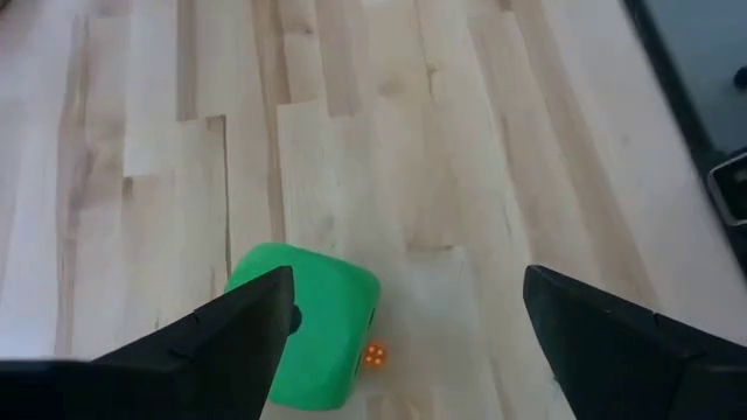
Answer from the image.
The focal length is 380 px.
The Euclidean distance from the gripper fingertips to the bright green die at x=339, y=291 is 3.6 inches.
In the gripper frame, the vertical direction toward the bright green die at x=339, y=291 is down.
